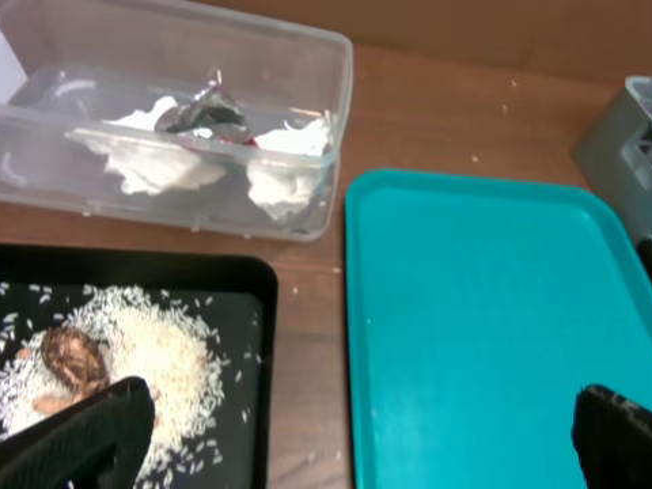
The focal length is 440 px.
Query: which way to nudge the arm for the teal tray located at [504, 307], left or right
Result: right
Query: From where this photo was taken, how far away is the teal tray (millimeters)?
Result: 400
